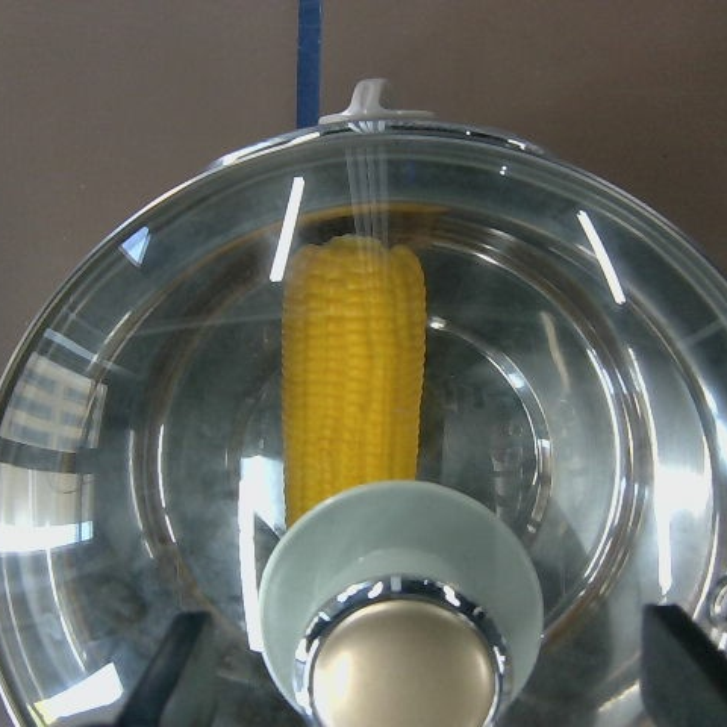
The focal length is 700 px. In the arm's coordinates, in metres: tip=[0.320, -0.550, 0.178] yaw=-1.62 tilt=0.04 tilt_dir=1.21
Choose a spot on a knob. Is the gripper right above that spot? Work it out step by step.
Knob: at (405, 667)
Spot straight below the gripper: (423, 621)
Gap right in the picture ≈ -0.004 m
Gap up in the picture ≈ -0.001 m
Picture right, in the arm's axes = (cos(yaw), sin(yaw)) = (cos(-1.62), sin(-1.62)) = (-0.049, -0.999)
Picture up, in the arm's axes = (-sin(yaw), cos(yaw)) = (0.999, -0.049)
Move = gap right * picture right + gap up * picture up = -0.004 * (-0.049, -0.999) + (-0.001) * (0.999, -0.049) = (-0.001, 0.004) m
Goal = tip + move = (0.320, -0.550) + (-0.001, 0.004) = (0.319, -0.546) m
Distance to move = sqrt((-0.001)^2 + 0.004^2) = 0.004 m
Lined up (within 0.02 m)? 0.004 < 0.02, so yes
